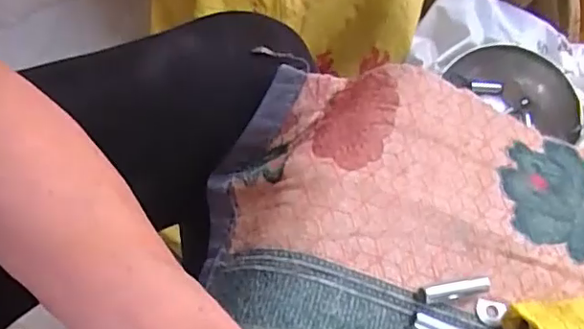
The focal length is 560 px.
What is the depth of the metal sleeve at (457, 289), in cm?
33.2
